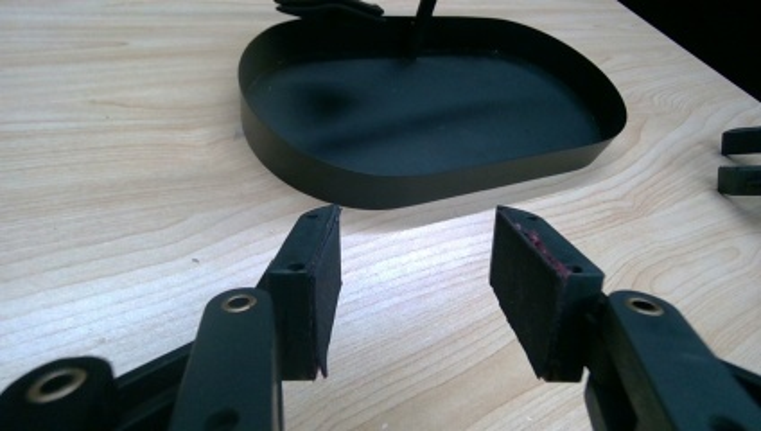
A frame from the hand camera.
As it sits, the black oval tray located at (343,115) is 1.2 inches tall.
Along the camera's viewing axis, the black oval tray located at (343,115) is 10.3 inches out.
